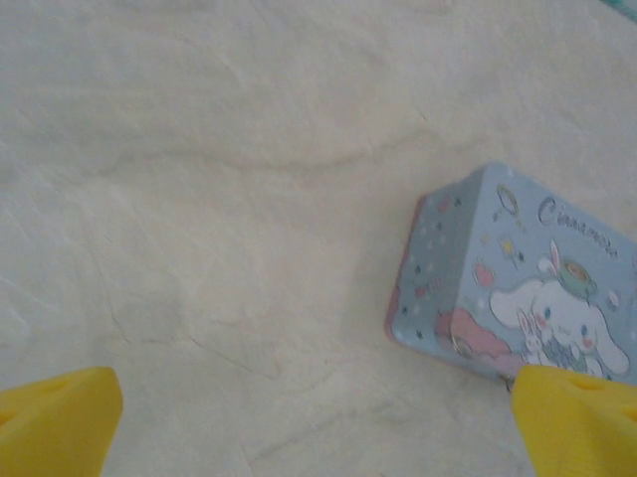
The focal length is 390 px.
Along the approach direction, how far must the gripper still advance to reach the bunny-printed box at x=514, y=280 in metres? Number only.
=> 0.139
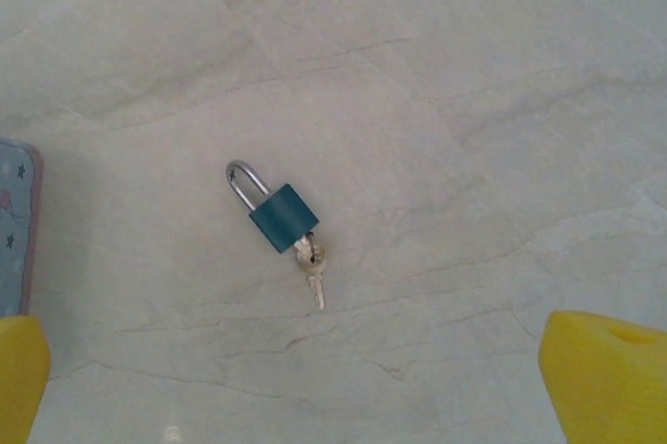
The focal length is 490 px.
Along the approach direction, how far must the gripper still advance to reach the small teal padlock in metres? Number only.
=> 0.124
